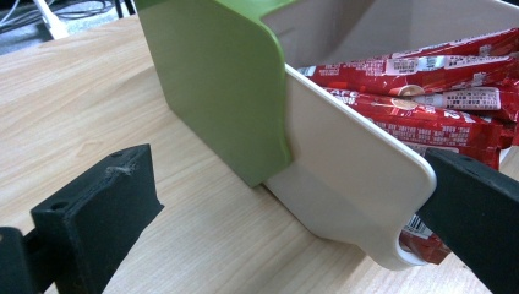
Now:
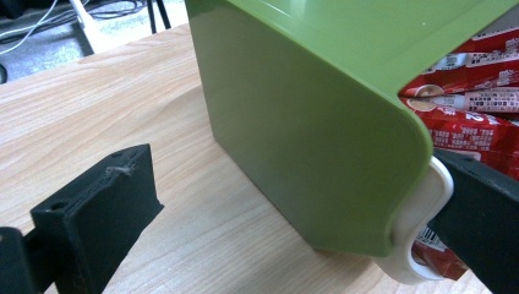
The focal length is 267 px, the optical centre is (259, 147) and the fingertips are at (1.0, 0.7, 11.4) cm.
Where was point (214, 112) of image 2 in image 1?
[168, 86]
